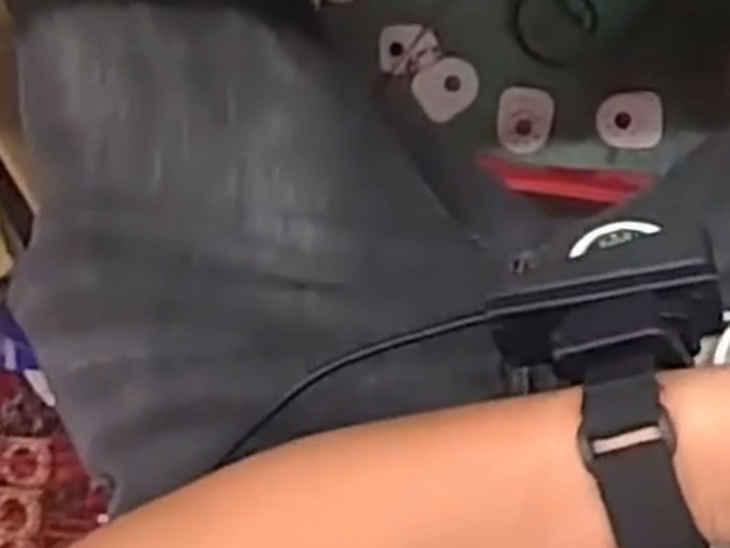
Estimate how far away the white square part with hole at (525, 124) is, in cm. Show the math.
Edges: (525, 86), (525, 155)
Actual size ≈ 6.3 cm
Size in pixels = 155 − 86 = 69 px
Focal length ≈ 1100 px
Depth = focal length × actual size / size in pixels = 1100 × 6.3 / 69 = 100.4 cm
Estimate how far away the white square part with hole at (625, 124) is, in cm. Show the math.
Edges: (594, 120), (664, 120)
Actual size ≈ 6.4 cm
Size in pixels = 664 − 594 = 70 px
Depth = focal length × actual size / size in pixels = 1100 × 6.4 / 70 = 100.6 cm
